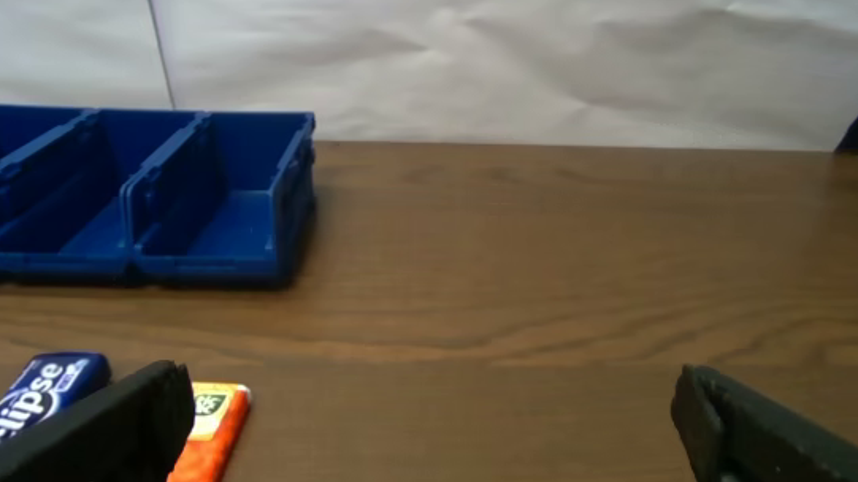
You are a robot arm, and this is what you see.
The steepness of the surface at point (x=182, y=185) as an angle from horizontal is 89°.
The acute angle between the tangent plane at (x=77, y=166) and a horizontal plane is 89°.
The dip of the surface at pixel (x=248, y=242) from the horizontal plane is 1°.
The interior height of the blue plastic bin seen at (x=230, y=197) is 81 mm.
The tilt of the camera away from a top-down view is 56°.
